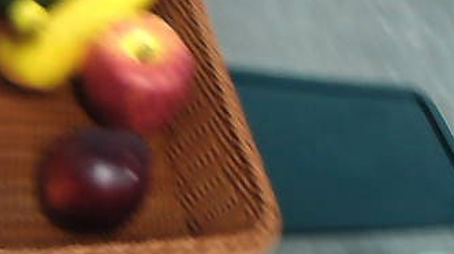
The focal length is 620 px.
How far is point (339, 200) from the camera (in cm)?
49.0
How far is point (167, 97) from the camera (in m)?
0.389
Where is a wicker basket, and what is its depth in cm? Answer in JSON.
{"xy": [208, 212], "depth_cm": 39.6}
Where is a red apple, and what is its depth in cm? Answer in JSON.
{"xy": [138, 73], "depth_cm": 37.9}
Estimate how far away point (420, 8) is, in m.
0.736
